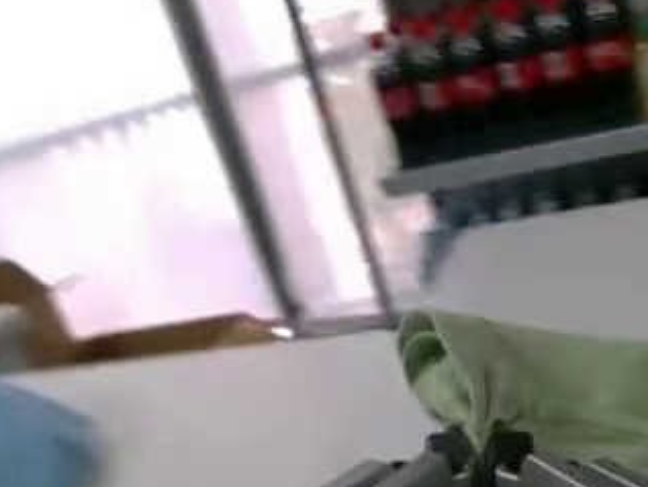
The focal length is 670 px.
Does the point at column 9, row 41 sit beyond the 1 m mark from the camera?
yes
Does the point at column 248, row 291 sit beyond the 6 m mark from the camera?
no
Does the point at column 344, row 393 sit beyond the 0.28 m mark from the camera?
yes
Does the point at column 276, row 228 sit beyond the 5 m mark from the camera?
no
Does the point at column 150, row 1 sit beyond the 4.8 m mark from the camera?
no
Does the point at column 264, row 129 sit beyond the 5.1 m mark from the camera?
no
